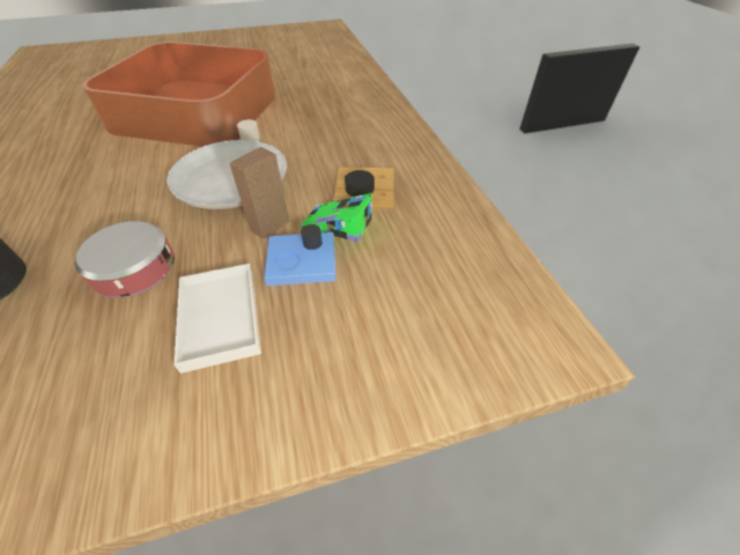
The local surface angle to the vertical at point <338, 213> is 63°.
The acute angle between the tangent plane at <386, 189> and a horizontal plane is 1°.
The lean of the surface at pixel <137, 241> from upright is 90°.
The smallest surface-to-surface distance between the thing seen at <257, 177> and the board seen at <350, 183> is 2 inches.
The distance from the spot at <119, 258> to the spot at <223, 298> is 4 inches.
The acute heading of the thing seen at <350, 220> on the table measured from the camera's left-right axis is 22°.
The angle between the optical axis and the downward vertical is 41°.
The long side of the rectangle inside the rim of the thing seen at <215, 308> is 4 inches.
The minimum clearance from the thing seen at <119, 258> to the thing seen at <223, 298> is 1 inch.
